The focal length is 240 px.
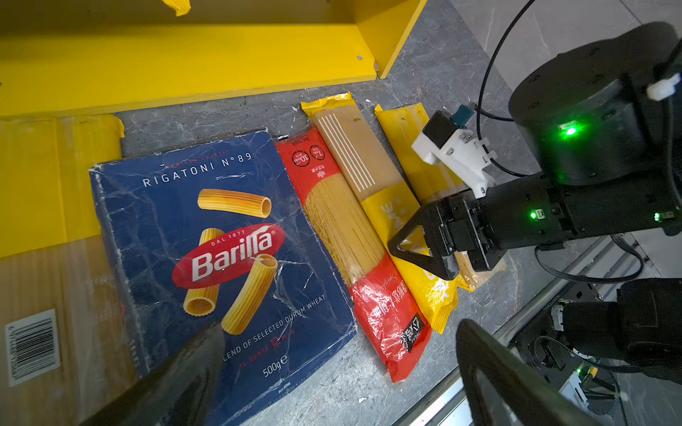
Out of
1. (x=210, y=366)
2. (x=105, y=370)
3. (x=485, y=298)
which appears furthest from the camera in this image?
(x=485, y=298)

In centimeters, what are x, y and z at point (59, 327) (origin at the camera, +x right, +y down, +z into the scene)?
(-20.2, 8.2, 17.1)

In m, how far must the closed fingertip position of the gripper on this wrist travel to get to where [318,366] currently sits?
0.114

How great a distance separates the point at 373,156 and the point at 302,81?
5.87 inches

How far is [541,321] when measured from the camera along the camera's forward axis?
0.334 m

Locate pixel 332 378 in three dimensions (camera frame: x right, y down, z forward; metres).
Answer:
(-0.009, 0.163, 0.239)

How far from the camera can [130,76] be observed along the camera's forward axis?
0.272 metres

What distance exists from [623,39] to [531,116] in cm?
5.7

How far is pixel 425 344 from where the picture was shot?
264 mm

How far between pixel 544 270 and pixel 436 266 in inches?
11.17

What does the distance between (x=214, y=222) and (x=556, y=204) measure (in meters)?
0.269

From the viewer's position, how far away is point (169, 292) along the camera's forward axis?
0.173 metres

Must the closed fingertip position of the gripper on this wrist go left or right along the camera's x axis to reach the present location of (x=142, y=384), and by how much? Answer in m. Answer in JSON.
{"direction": "left", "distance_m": 0.052}

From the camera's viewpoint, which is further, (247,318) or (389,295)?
(389,295)

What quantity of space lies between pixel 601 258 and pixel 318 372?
0.535 meters

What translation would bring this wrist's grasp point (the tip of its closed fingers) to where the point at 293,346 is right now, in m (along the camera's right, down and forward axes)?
(-0.035, 0.051, 0.090)

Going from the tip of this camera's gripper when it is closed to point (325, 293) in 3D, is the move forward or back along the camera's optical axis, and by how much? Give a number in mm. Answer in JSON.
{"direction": "forward", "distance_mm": 108}

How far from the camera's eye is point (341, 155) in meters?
0.306

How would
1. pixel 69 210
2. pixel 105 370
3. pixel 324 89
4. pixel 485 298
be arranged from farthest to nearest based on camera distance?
1. pixel 324 89
2. pixel 485 298
3. pixel 69 210
4. pixel 105 370

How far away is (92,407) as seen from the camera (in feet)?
0.537

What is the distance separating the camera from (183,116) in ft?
0.943

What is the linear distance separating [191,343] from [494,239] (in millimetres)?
233

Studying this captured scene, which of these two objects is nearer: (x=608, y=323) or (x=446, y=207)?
(x=446, y=207)

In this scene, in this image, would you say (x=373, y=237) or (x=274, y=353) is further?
(x=373, y=237)

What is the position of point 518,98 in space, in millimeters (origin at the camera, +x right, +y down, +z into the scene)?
(125, -70, 167)

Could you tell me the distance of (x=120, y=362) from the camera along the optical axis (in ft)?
0.580

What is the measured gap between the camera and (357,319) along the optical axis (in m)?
0.247
